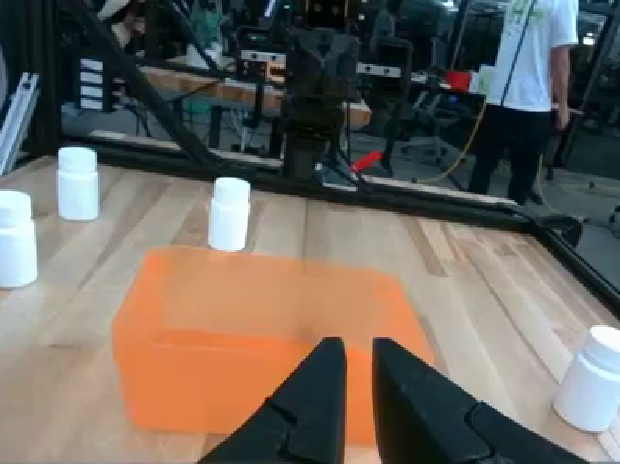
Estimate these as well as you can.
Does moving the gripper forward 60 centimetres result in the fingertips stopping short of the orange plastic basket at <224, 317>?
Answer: No
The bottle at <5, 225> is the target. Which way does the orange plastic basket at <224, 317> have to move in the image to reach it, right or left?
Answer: Left
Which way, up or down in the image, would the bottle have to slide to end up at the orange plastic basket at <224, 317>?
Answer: Down
